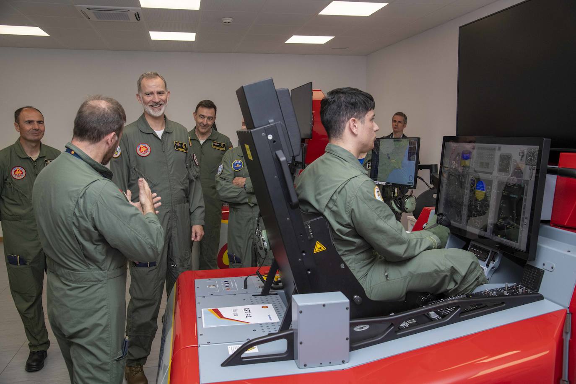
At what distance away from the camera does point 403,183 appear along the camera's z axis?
12.7 ft

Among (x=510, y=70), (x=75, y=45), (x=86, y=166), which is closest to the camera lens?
(x=86, y=166)

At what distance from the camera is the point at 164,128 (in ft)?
9.13

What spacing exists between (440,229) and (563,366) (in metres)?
0.85

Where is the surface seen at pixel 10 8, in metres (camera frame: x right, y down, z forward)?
(-3.49, -2.31, 5.41)

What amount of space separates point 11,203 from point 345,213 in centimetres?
259

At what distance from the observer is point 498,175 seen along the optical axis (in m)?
1.84

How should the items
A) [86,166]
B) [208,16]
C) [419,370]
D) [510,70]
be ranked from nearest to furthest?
[419,370] < [86,166] < [510,70] < [208,16]

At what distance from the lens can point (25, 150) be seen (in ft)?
10.3

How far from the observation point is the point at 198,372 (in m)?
1.33

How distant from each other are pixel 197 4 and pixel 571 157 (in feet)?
16.0

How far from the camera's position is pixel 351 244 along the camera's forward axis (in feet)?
5.63

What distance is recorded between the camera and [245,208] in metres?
3.56

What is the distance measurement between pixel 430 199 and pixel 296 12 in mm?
3876

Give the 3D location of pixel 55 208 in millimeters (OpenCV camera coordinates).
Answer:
(-866, 63, 1610)

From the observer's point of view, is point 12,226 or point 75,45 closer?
point 12,226

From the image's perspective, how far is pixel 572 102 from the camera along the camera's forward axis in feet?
5.86

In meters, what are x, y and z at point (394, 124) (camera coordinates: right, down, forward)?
(1.75, -1.11, 7.08)

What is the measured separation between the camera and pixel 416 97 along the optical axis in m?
7.33

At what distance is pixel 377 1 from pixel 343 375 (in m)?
5.12

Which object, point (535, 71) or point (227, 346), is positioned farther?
point (535, 71)

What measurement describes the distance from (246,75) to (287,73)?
0.84 metres

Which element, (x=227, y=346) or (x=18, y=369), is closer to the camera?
(x=227, y=346)
